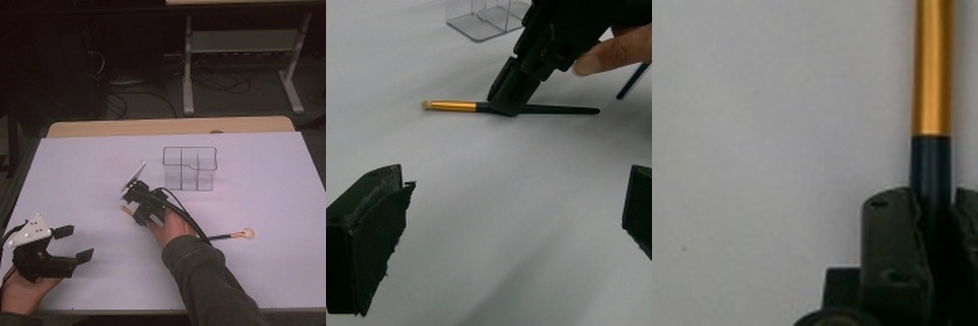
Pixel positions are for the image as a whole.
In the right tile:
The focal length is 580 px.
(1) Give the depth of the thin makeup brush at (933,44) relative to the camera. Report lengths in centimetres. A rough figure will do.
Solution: roughly 11 centimetres
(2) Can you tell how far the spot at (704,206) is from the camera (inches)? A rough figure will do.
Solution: roughly 5 inches
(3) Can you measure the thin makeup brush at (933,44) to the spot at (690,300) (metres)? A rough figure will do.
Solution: roughly 0.07 metres
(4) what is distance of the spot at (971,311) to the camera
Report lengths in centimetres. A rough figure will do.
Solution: roughly 7 centimetres
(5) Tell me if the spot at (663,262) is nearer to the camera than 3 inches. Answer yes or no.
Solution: no
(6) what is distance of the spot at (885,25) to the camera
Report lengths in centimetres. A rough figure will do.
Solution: roughly 12 centimetres
